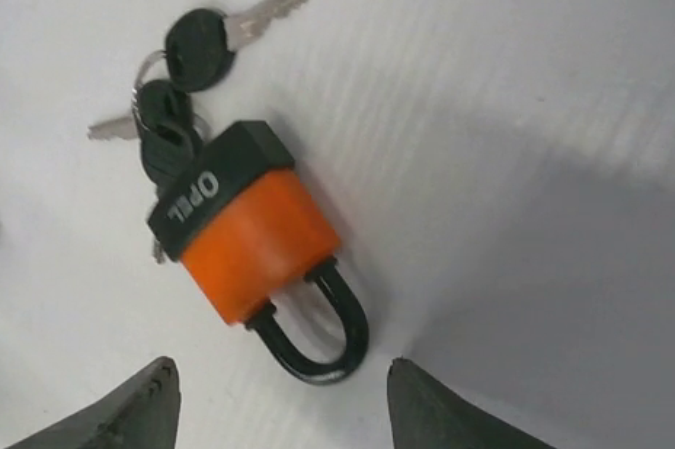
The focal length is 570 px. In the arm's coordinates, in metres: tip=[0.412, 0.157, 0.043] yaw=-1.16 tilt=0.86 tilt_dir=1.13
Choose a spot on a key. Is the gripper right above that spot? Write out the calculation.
Key: pixel (205, 38)
Going straight down, the gripper lands at: (333, 345)
Offset right in the image ≈ -0.040 m
Offset up in the image ≈ 0.087 m
Image right, in the arm's axes = (cos(yaw), sin(yaw)) = (cos(-1.16), sin(-1.16)) = (0.399, -0.917)
Image up, in the arm's axes = (-sin(yaw), cos(yaw)) = (0.917, 0.399)
Move = offset right * image right + offset up * image up = -0.040 * (0.399, -0.917) + 0.087 * (0.917, 0.399) = (0.064, 0.071) m
Goal = tip + move = (0.412, 0.157) + (0.064, 0.071) = (0.476, 0.228) m
Distance to move = sqrt(0.064^2 + 0.071^2) = 0.096 m
Lined up (within 0.02 m)? 0.096 >= 0.02, so no
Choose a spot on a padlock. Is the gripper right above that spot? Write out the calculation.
Padlock: pixel (240, 220)
Going straight down, the gripper lands at: (333, 345)
Offset right in the image ≈ -0.015 m
Offset up in the image ≈ 0.038 m
Image right, in the arm's axes = (cos(yaw), sin(yaw)) = (cos(-1.16), sin(-1.16)) = (0.399, -0.917)
Image up, in the arm's axes = (-sin(yaw), cos(yaw)) = (0.917, 0.399)
Move = offset right * image right + offset up * image up = -0.015 * (0.399, -0.917) + 0.038 * (0.917, 0.399) = (0.029, 0.029) m
Goal = tip + move = (0.412, 0.157) + (0.029, 0.029) = (0.441, 0.186) m
Distance to move = sqrt(0.029^2 + 0.029^2) = 0.041 m
Lined up (within 0.02 m)? 0.041 >= 0.02, so no
